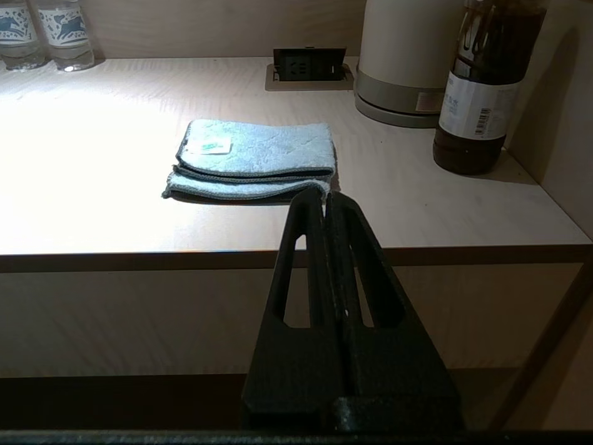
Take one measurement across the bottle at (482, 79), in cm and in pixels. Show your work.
Real size ≈ 5.8 cm
Opposite edges: (450, 72), (518, 87)
Size in the image = √((518 − 450)² + (87 − 72)²) = 70 px
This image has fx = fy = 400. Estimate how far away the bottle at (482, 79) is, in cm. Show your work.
Distance = focal length × real size ÷ size in the image = 400 × 5.8 ÷ 70 = 33.1 cm
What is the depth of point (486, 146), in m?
0.38
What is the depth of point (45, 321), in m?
0.35
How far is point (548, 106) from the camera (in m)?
0.37
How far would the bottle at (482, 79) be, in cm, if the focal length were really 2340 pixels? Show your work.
Distance = focal length × real size ÷ size in the image = 2340 × 5.8 ÷ 70 = 193.9 cm
